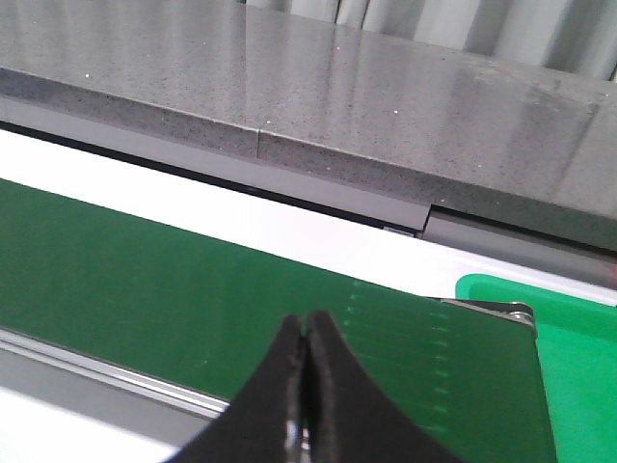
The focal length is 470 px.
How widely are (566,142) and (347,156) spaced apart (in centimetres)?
35.0

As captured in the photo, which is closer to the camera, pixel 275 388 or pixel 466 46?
pixel 275 388

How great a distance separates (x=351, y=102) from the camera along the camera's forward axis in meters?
0.69

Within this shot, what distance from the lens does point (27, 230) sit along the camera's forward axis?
411mm

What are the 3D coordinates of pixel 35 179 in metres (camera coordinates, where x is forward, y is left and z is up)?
(0.574, 0.324, 0.048)

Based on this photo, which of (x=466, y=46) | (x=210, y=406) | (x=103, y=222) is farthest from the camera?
(x=466, y=46)

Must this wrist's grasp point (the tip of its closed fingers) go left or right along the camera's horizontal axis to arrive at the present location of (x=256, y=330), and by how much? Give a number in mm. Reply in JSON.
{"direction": "left", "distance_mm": 39}

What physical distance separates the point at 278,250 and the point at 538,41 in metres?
0.81

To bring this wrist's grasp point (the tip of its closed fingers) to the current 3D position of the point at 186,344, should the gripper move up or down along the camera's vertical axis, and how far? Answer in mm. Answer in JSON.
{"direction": "down", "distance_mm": 54}

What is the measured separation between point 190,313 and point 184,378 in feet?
0.19

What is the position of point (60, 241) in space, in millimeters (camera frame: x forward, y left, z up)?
(398, 204, -18)

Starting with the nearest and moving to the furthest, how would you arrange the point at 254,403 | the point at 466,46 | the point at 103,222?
the point at 254,403, the point at 103,222, the point at 466,46

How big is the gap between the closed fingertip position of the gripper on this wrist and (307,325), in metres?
0.01

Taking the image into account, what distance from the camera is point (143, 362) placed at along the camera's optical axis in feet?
1.03

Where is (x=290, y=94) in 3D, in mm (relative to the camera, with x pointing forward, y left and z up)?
(680, 21, 181)

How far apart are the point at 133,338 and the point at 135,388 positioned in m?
0.03

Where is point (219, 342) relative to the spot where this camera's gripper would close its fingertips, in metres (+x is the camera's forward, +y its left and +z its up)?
(0.219, 0.064, -0.054)

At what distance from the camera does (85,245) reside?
39.8cm

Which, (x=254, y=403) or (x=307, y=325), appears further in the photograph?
(x=307, y=325)

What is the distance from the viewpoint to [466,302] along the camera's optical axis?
0.41m

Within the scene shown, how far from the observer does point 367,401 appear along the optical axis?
7.3 centimetres

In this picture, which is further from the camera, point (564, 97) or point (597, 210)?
point (564, 97)

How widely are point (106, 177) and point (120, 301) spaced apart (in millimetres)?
294

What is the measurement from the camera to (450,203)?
55.3 centimetres

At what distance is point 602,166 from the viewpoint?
2.062 ft

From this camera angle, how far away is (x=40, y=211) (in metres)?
0.43

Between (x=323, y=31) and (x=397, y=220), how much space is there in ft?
1.87
